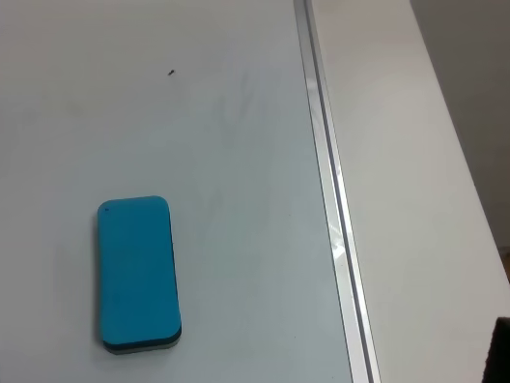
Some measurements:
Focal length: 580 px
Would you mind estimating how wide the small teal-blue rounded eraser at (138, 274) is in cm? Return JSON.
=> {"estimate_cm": 4.8}
